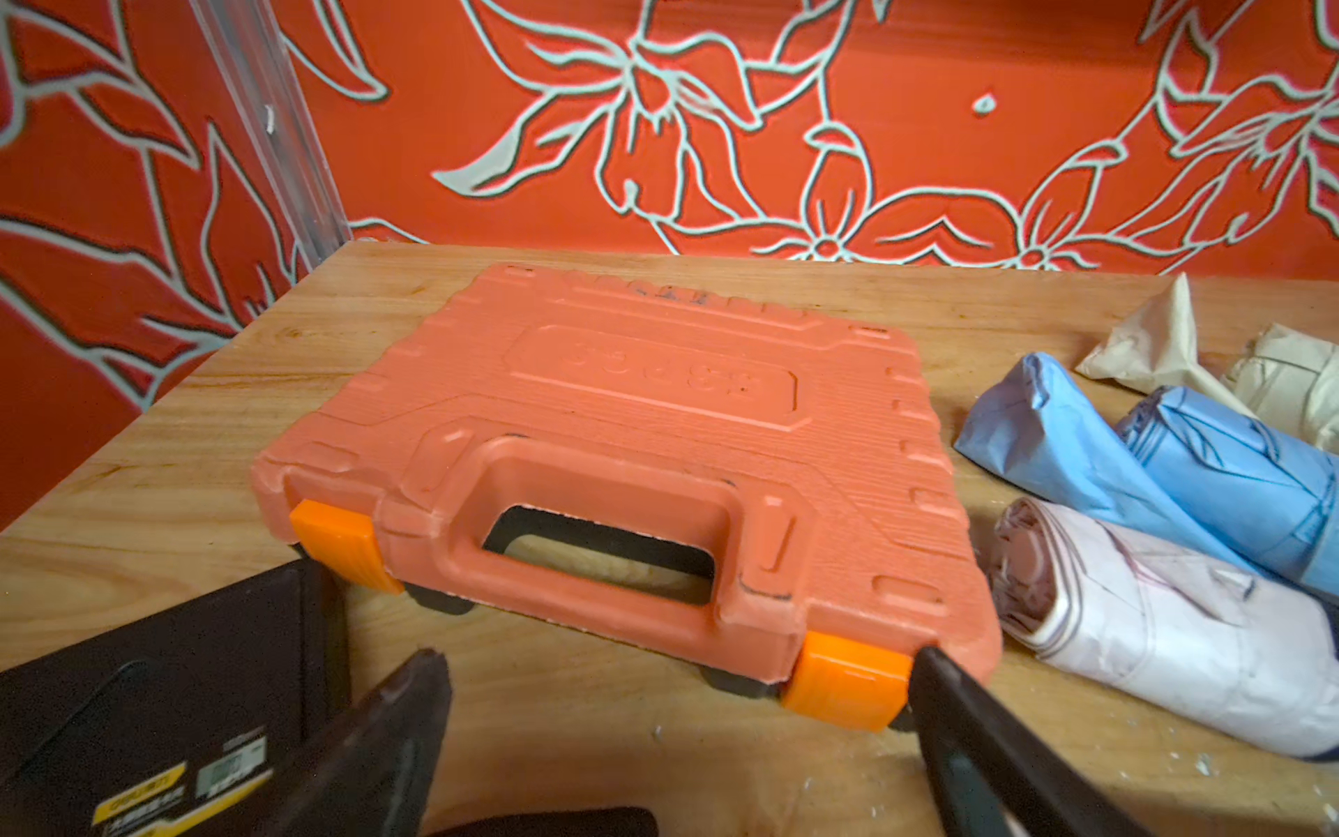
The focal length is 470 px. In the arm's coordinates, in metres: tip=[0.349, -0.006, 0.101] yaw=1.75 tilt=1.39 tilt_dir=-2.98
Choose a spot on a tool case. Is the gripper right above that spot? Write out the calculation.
Tool case: at (616, 405)
Spot straight below the gripper: (665, 811)
Gap right in the image ≈ -0.025 m
Gap up in the image ≈ 0.118 m
Image right, in the arm's axes = (cos(yaw), sin(yaw)) = (cos(1.75), sin(1.75)) = (-0.178, 0.984)
Image up, in the arm's axes = (-sin(yaw), cos(yaw)) = (-0.984, -0.178)
Move = gap right · image right + gap up · image up = -0.025 · (-0.178, 0.984) + 0.118 · (-0.984, -0.178) = (-0.112, -0.046) m
Target = tip + move = (0.349, -0.006) + (-0.112, -0.046) = (0.237, -0.052) m
Length of the move = √((-0.112)² + (-0.046)²) = 0.121 m
Lined up (within 0.02 m)? 0.121 ≥ 0.02, so no
